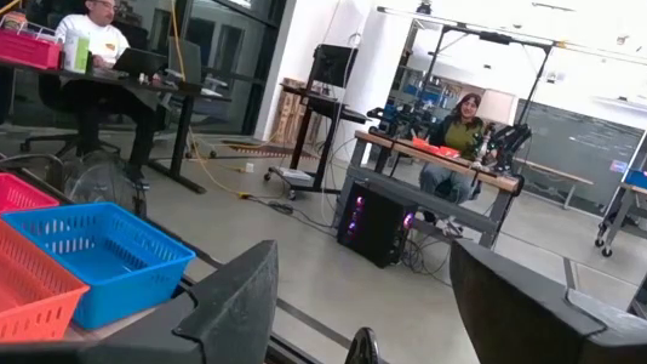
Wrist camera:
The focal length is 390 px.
The direct distance between the surface at x=566, y=164 and the surface at x=364, y=64 works out to 2.6 meters.
Between the surface at x=566, y=164 and the surface at x=359, y=312, the one more in the foreground is the surface at x=359, y=312.
The surface at x=486, y=152 is at a depth of 2.8 meters.
Measured from the camera, the surface at x=364, y=64 is 4.7 meters away.
From the viewpoint of this photo, the surface at x=421, y=134 is 3.3 meters away.
From where the picture was taken, the surface at x=419, y=64 is about 4.6 meters away.
